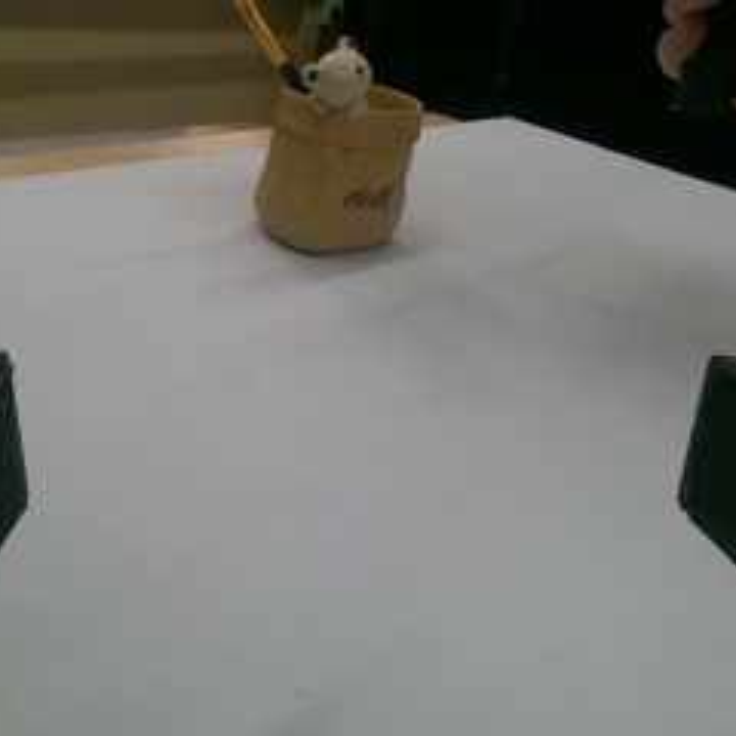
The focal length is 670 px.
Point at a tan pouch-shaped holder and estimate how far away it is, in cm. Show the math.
Position in the image: (329, 191)
Endpoints: (267, 152), (402, 182)
Span in the image = sqrt((402 - 267)^2 + (182 - 152)^2) = 138 px
Real span: about 7.4 cm
Distance = focal length * real span / span in the image = 670 * 7.4 / 138 = 35.9 cm
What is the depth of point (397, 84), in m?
1.498
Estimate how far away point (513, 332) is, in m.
0.321
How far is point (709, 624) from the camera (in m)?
0.192
